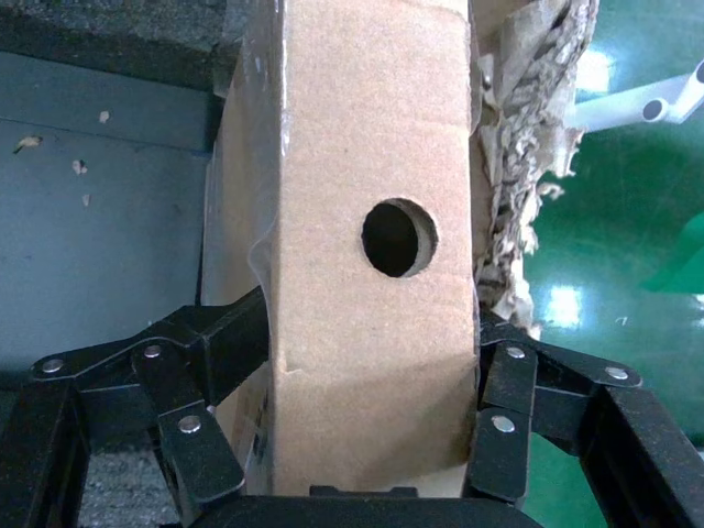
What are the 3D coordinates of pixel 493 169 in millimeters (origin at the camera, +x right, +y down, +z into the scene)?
(43, -29, 152)

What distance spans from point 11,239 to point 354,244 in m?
0.306

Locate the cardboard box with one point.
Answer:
(360,221)

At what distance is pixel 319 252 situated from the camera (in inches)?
4.24

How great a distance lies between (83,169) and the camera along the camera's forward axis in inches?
12.49

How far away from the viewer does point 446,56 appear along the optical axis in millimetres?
119

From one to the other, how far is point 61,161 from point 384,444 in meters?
0.311

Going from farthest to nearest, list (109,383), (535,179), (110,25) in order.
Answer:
(110,25)
(535,179)
(109,383)

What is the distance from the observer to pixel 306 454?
10.3 centimetres

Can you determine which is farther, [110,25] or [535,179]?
[110,25]

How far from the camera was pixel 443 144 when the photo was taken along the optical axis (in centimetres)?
11.7

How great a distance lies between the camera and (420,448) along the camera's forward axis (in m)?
0.110

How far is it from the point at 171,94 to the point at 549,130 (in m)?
0.269

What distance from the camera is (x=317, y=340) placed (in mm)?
106

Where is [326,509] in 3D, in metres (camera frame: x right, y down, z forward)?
(-0.004, 0.036, 0.069)

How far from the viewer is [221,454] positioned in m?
0.077

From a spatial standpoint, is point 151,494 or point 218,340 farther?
point 151,494

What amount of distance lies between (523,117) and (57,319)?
1.071ft
